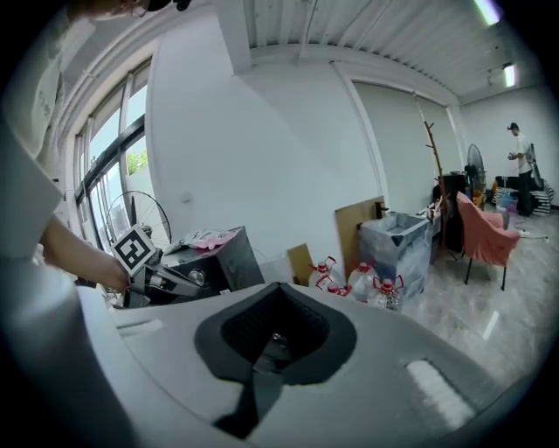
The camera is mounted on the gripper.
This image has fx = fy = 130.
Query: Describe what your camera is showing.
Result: A fisheye view of a white-walled room shows a pale surface up close, an arm beside a device with a black-and-white square marker, clear bottles with red handles near a bin, and a person standing in the background on the right.
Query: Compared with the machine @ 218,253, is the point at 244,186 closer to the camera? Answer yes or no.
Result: no
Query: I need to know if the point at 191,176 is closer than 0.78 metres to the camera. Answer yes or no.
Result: no
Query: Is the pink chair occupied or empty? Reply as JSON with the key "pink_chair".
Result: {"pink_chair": "empty"}
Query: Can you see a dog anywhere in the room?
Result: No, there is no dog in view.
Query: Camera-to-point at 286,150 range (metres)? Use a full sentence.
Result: In this image, the depth of the point at 286,150 is roughly 1.078 metres.
